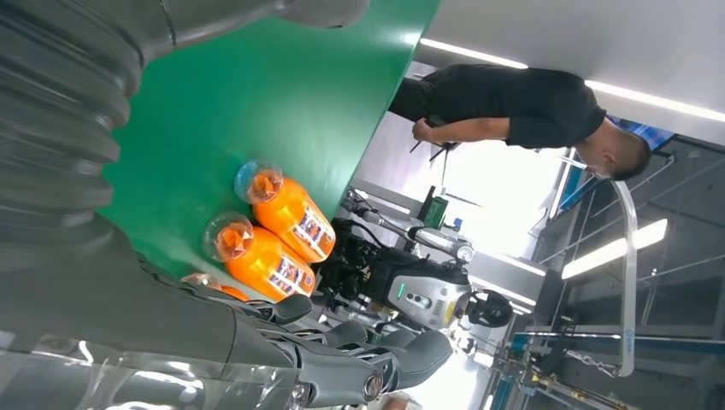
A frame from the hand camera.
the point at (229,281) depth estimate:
489 mm
